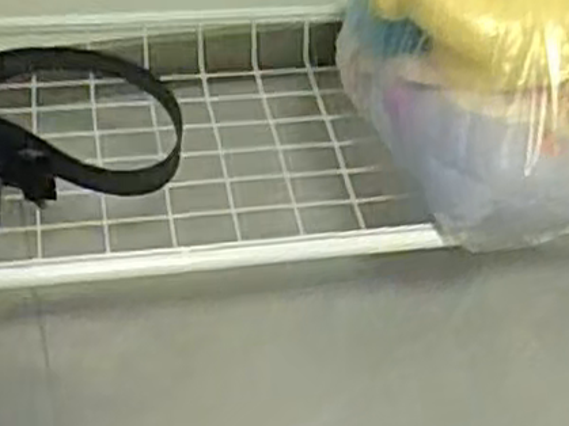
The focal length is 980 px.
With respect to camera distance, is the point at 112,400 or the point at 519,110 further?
the point at 112,400

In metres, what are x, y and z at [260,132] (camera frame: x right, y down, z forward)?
(-0.022, -0.072, 0.875)

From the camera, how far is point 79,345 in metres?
0.870

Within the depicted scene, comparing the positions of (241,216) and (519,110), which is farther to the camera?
(241,216)

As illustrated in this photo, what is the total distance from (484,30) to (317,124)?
23.6 centimetres

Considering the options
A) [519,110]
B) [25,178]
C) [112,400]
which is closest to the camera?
[519,110]

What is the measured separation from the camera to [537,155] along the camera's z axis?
2.214 feet

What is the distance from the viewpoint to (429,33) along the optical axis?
0.704m

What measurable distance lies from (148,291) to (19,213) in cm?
14.8

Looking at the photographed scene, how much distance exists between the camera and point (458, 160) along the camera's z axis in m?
0.679

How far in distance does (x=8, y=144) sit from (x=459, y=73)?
1.150ft

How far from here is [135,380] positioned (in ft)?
2.832

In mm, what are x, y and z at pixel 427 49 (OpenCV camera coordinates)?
(105, -121, 718)

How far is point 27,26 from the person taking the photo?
0.898 metres

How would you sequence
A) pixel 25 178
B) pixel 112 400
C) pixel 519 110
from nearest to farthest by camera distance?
pixel 519 110, pixel 25 178, pixel 112 400

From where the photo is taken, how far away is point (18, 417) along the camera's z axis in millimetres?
840

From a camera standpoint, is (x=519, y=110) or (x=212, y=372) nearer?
(x=519, y=110)

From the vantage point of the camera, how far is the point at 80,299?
0.877 m

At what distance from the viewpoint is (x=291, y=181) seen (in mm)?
830

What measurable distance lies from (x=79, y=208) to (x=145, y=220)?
0.053 meters

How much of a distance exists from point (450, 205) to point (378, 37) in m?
0.151

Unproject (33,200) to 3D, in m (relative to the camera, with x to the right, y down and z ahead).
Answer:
(-0.197, -0.010, 0.780)

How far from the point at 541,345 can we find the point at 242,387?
279 millimetres
